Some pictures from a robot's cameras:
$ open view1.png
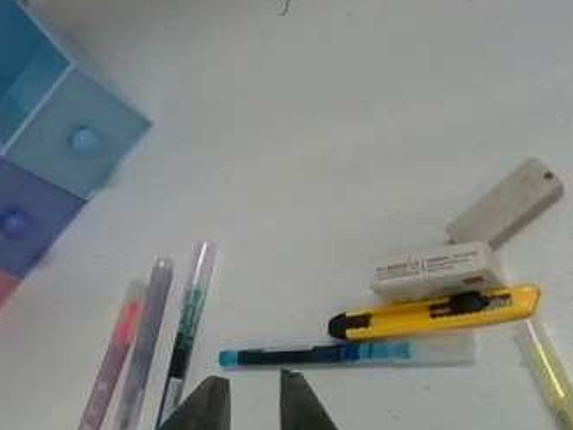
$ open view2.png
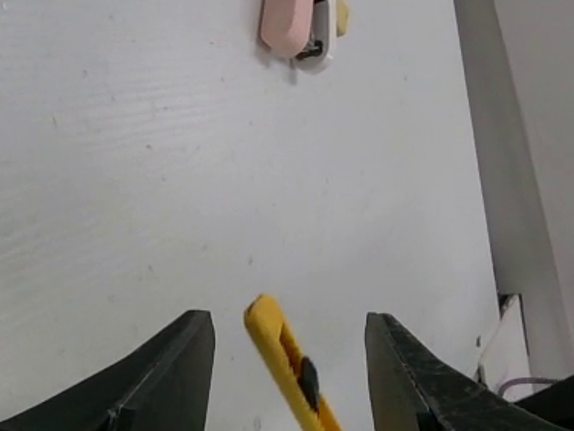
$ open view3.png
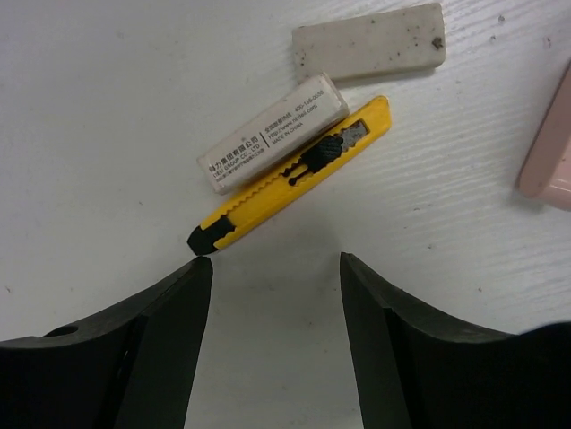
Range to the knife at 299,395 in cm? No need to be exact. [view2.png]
16cm
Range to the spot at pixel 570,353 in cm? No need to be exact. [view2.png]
77cm
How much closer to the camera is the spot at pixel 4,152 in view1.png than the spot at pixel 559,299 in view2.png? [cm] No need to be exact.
32cm
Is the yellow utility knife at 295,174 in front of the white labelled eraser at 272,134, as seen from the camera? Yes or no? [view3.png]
no
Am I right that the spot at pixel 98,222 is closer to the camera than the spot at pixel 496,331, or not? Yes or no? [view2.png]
yes
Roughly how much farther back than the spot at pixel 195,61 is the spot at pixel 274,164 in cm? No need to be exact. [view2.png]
5cm
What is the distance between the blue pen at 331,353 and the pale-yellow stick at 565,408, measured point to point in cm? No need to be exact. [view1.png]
11cm
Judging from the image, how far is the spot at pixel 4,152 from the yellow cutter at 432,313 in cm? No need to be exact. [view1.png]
28cm
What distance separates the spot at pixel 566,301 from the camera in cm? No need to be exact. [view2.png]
76cm
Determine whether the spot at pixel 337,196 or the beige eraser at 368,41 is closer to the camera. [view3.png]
the beige eraser at 368,41
